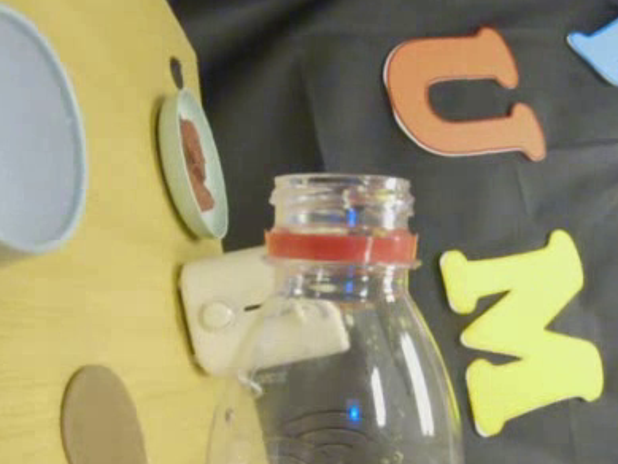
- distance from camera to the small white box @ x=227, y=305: 19.4 inches
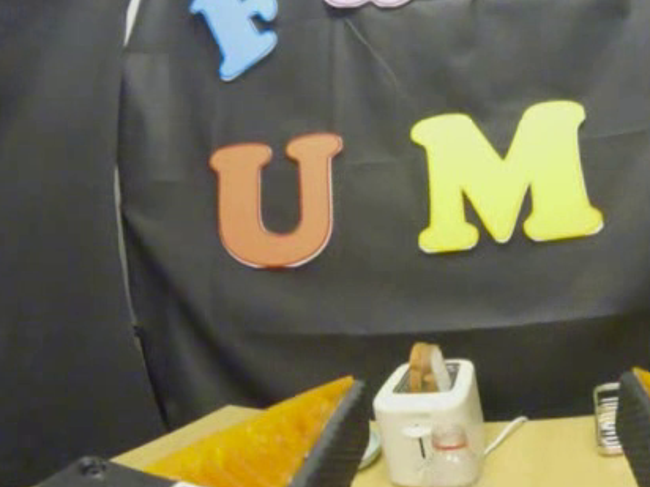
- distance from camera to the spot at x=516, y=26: 36.4 inches
